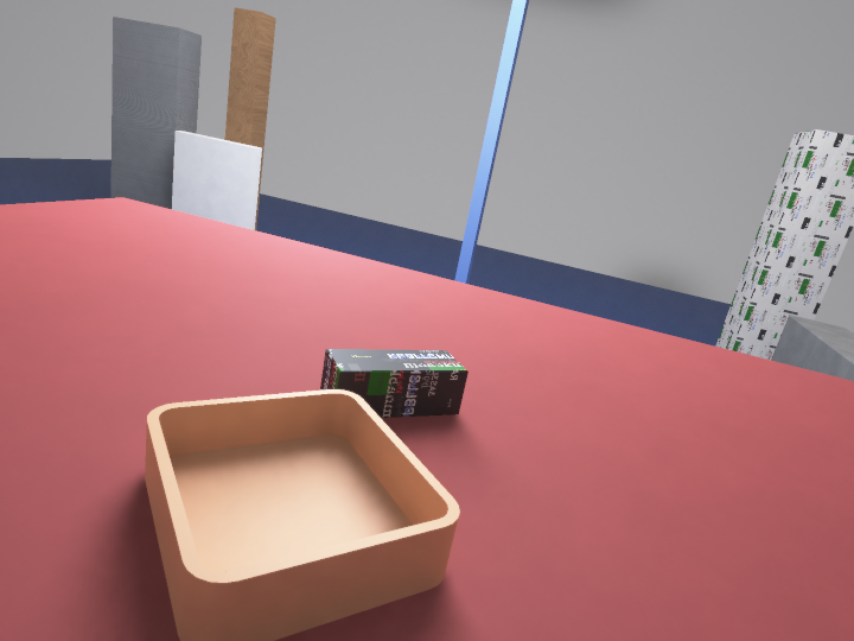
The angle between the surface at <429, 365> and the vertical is 89 degrees.
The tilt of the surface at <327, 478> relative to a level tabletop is 0 degrees.
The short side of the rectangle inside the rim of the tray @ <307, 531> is 9.7cm.
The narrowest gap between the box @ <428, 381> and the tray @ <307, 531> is 2.0cm.
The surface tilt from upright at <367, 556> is 0 degrees.
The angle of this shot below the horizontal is 18 degrees.
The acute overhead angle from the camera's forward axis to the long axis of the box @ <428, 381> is 63 degrees.
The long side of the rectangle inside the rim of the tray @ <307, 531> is 10.9cm.
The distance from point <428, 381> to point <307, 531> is 14.0cm.
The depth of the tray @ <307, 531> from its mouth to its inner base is 2.6cm.
